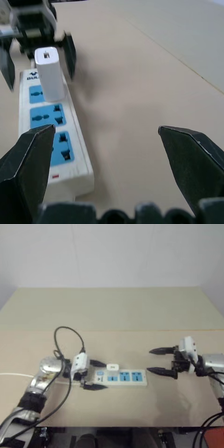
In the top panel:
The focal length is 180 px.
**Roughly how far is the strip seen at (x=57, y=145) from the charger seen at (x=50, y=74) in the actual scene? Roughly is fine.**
About 7 cm, straight-line.

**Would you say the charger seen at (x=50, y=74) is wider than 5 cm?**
No

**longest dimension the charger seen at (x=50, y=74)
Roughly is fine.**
That's around 6 cm.

